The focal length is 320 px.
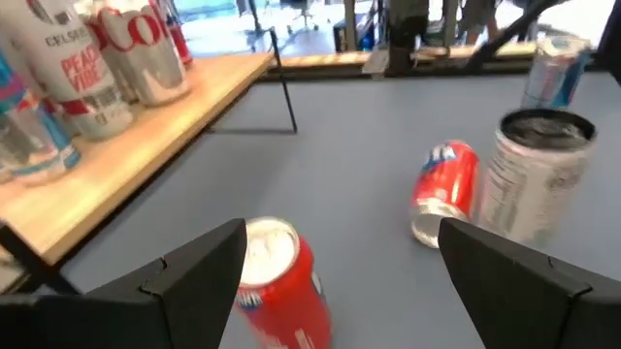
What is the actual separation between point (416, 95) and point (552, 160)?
18.07 inches

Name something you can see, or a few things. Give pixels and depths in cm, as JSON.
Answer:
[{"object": "Fanta can", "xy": [282, 282], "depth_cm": 18.8}]

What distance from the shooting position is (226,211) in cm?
44.0

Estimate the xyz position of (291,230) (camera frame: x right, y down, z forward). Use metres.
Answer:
(-0.015, 0.036, 0.214)

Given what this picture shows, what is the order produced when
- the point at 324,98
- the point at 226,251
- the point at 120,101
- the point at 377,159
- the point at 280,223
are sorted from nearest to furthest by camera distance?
the point at 226,251 < the point at 280,223 < the point at 120,101 < the point at 377,159 < the point at 324,98

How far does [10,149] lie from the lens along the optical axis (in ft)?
0.84

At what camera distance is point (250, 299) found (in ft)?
0.62

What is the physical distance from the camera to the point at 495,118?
0.50 m

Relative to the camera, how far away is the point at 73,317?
4.0 centimetres

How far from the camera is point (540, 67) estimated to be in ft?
1.22

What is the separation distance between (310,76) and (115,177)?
0.61m

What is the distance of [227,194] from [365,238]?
0.23m

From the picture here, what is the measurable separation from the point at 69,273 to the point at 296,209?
0.986ft

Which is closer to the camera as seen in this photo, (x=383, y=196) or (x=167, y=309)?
(x=167, y=309)

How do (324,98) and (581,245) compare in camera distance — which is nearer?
(581,245)

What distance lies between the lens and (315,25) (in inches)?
147.12

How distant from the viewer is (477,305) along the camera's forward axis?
85 millimetres

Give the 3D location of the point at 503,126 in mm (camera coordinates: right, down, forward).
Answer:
(133, -36, 218)
